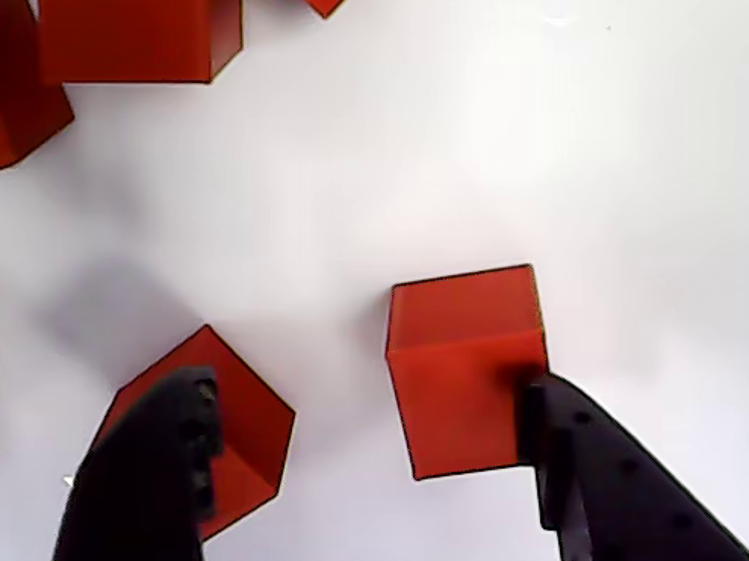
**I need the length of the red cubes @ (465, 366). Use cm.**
About 3.0cm.

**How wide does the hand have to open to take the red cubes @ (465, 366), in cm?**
The red cubes @ (465, 366): about 2.1cm.

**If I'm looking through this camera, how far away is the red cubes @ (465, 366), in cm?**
11.1cm.

